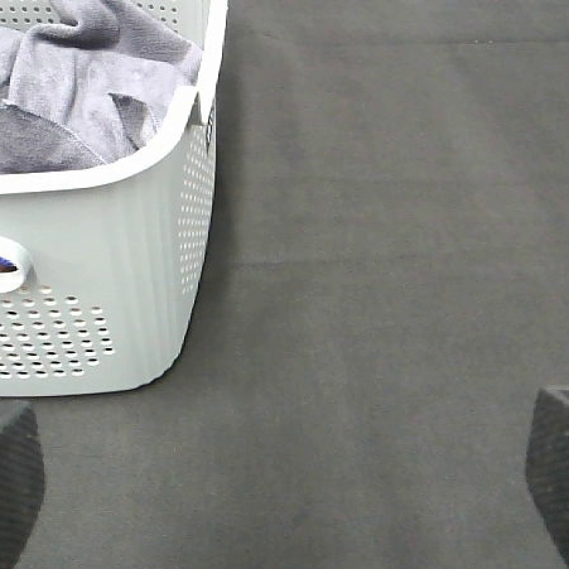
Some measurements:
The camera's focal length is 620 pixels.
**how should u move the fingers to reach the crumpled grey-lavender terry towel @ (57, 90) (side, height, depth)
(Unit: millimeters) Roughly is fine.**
168 millimetres left, then 34 millimetres up, then 406 millimetres forward

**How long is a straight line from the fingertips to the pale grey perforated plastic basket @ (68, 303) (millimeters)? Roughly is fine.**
218 millimetres

